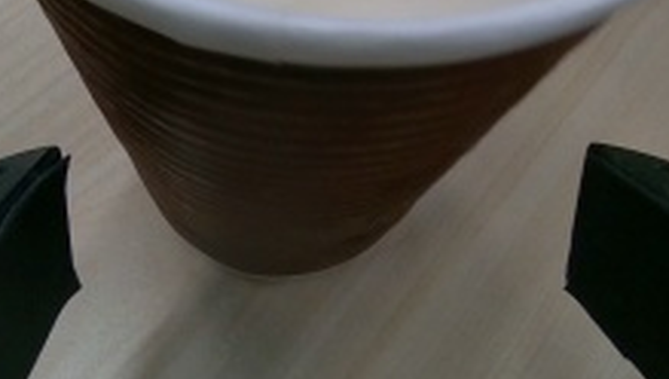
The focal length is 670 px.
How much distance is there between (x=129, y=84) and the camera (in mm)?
68

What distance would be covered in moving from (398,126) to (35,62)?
137mm

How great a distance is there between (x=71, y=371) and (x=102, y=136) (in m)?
0.06

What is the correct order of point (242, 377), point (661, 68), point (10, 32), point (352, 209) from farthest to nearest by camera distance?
point (661, 68) → point (10, 32) → point (242, 377) → point (352, 209)

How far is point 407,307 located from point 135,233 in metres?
0.07

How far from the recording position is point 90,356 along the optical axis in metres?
0.14

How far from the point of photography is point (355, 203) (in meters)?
0.09

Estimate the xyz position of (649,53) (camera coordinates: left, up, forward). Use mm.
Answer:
(-89, 39, 198)

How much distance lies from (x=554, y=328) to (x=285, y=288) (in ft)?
0.20

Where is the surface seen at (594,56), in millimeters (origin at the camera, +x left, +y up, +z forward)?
(-73, 38, 195)

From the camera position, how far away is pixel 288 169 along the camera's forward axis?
0.08 meters

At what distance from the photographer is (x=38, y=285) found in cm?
8.4

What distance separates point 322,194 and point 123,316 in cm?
8.0

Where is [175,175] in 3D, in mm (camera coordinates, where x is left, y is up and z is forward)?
(23, 2, 94)

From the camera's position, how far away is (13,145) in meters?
0.16

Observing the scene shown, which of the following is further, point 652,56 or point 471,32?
point 652,56

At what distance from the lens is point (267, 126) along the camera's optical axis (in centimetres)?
6.6

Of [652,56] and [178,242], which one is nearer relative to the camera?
[178,242]

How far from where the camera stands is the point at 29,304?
8.1cm

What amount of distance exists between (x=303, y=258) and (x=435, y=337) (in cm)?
4.0

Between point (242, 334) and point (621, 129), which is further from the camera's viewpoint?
point (621, 129)

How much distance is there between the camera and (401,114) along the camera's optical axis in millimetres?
65

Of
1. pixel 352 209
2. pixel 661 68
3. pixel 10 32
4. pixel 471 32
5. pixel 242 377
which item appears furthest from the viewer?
pixel 661 68
